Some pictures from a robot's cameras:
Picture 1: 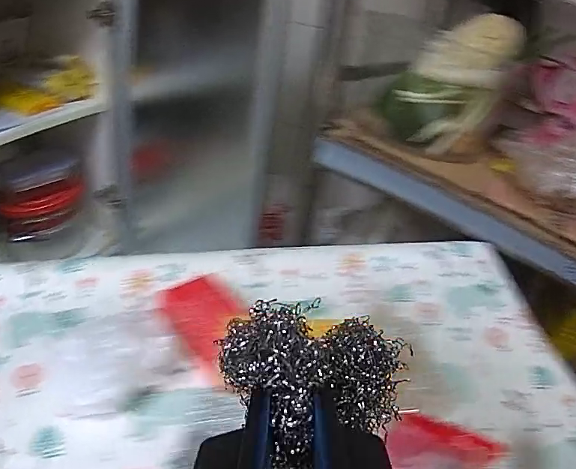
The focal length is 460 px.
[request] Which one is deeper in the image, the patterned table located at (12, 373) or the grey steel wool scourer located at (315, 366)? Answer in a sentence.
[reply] The more distant is the patterned table.
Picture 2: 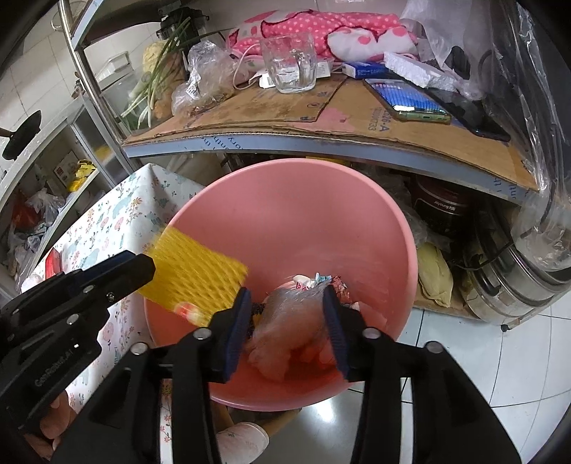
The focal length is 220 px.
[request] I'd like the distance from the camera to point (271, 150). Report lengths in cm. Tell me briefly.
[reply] Approximately 27.7cm.
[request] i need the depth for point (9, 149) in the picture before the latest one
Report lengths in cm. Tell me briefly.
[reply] 98.2cm or so.
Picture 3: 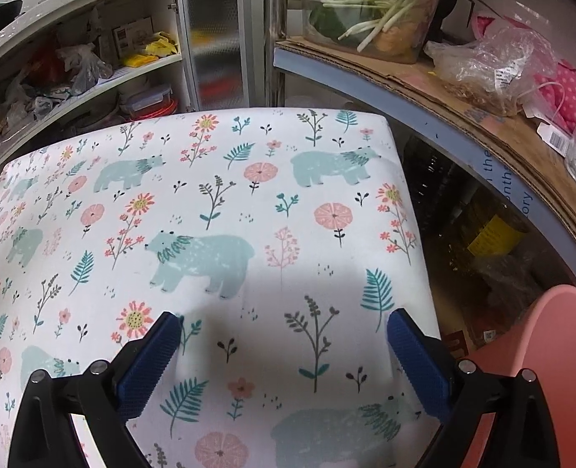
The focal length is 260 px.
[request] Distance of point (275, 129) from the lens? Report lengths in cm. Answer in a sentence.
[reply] I'd say 19.9cm.
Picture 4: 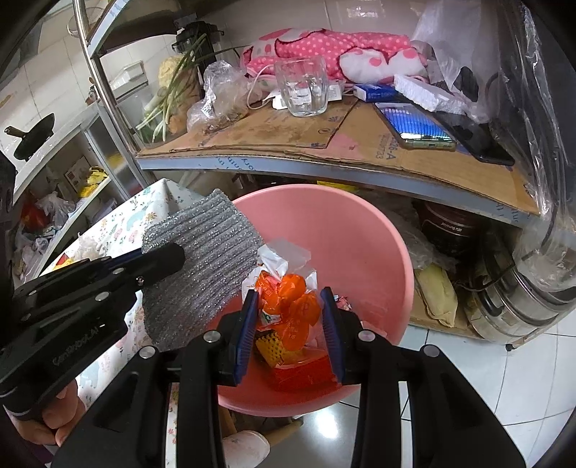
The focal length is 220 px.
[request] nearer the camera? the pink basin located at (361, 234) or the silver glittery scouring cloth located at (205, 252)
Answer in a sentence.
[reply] It looks like the silver glittery scouring cloth is nearer.
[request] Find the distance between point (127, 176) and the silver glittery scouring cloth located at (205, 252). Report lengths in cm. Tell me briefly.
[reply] approx 98.2cm
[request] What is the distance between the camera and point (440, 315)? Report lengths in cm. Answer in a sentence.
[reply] The camera is 40.0cm from point (440, 315).
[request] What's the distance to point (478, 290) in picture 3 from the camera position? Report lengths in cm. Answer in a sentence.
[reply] Point (478, 290) in picture 3 sits about 49.6cm away.
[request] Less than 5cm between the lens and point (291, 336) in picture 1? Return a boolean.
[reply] false
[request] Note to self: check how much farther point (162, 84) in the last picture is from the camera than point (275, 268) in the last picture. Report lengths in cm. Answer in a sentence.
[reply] It's 21.6cm farther away.
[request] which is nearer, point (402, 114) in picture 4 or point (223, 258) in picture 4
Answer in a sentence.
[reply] That would be point (223, 258) in picture 4.
